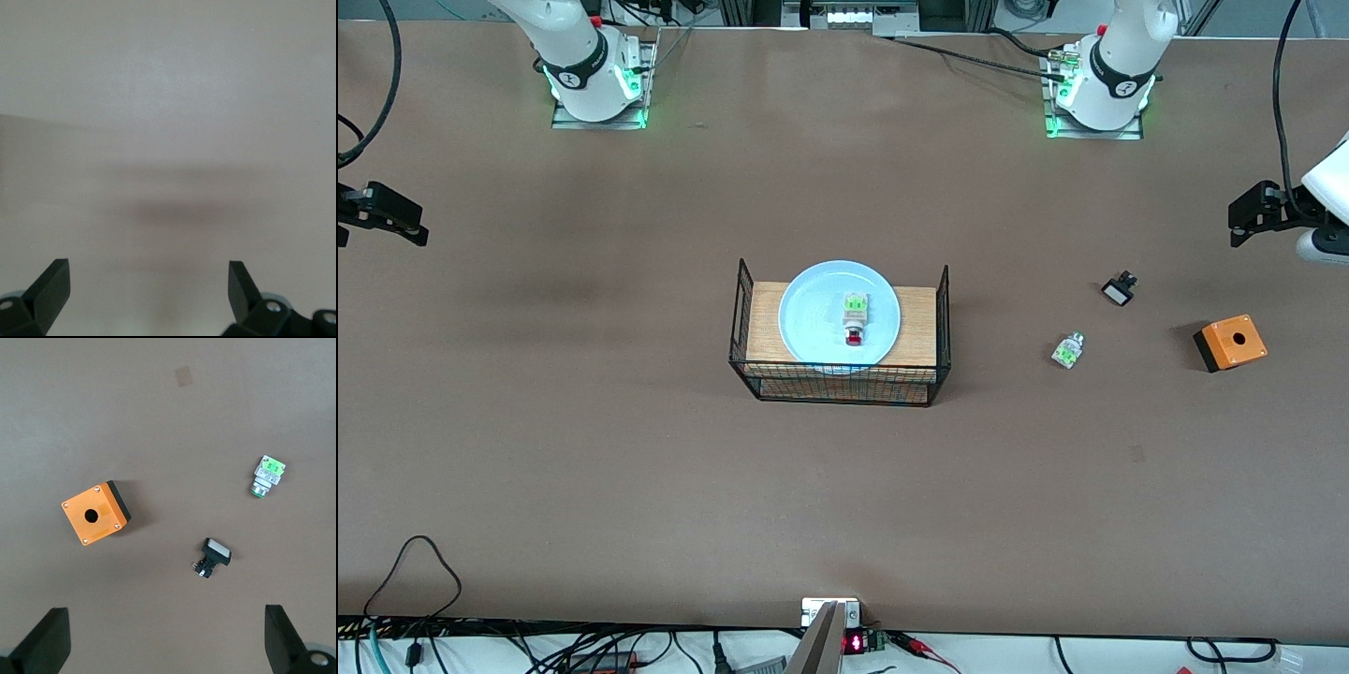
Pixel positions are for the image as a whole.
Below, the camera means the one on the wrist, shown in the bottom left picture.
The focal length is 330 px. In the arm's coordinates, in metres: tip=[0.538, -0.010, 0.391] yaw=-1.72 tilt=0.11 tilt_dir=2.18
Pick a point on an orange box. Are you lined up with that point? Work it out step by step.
Orange box: at (95, 512)
Spot straight below the gripper: (202, 486)
Error right in the image ~ -0.167 m
Error up in the image ~ -0.030 m
Image right, in the arm's axes = (cos(yaw), sin(yaw)) = (cos(-1.72), sin(-1.72)) = (-0.149, -0.989)
Image up, in the arm's axes = (-sin(yaw), cos(yaw)) = (0.989, -0.149)
Move = error right * image right + error up * image up = -0.167 * (-0.149, -0.989) + (-0.030) * (0.989, -0.149) = (-0.005, 0.170) m
New position = tip + move = (0.538, -0.010) + (-0.005, 0.170) = (0.533, 0.160) m
Length of the move = sqrt((-0.005)**2 + 0.170**2) = 0.170 m
Lined up (within 0.02 m)? 0.170 >= 0.02, so no
